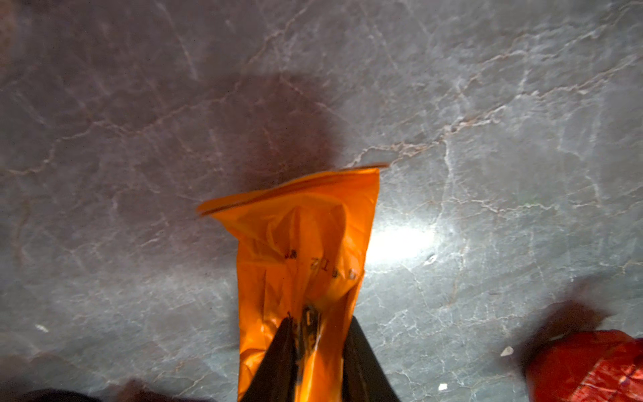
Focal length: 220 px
> Can you tell how far the spot at <125, 318> is from the camera?
A) 7.7 inches
B) 13.6 inches
C) 4.3 inches
D) 24.0 inches
C
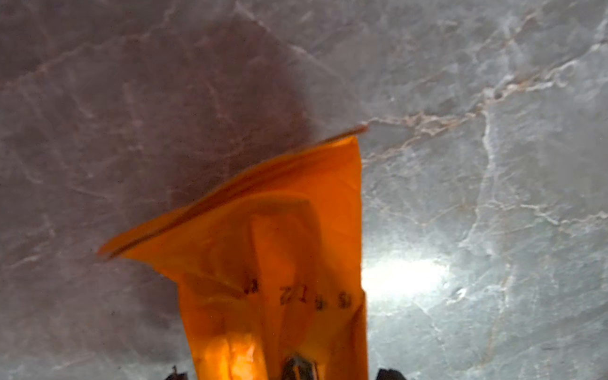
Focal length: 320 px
> Can you tell how far the spot at <5, 210> is from the camera?
A) 1.4 inches
B) 3.1 inches
B
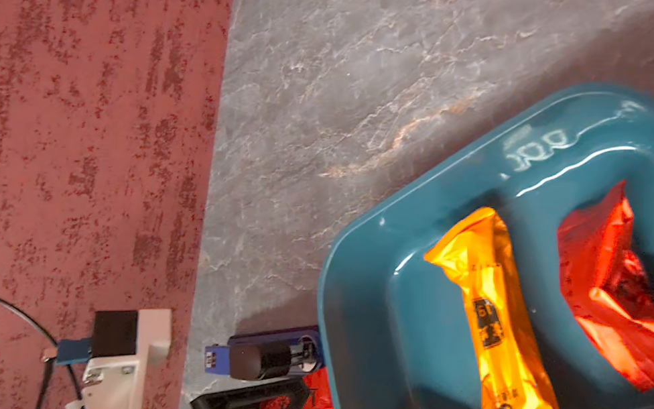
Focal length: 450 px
> Can you tell how far the spot at <243, 274> is from the camera?
A) 40.4 inches
B) 5.3 inches
C) 10.4 inches
D) 20.5 inches
D
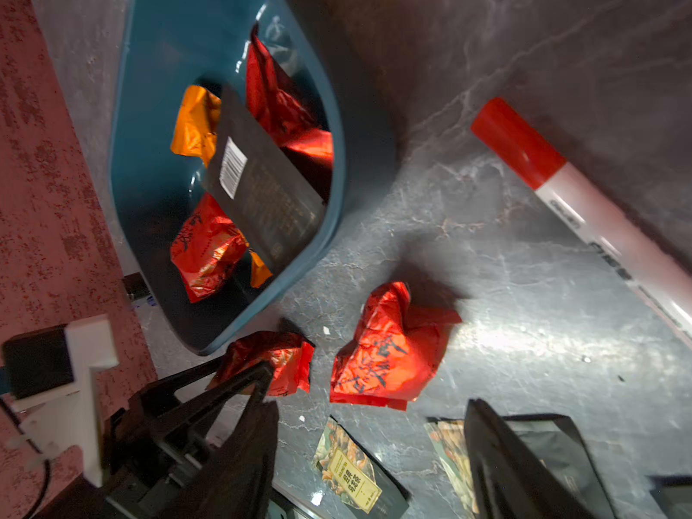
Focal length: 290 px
> Can you tell how far the spot at <569, 303> is from the camera?
A) 5.0 inches
B) 1.4 inches
C) 2.7 inches
A
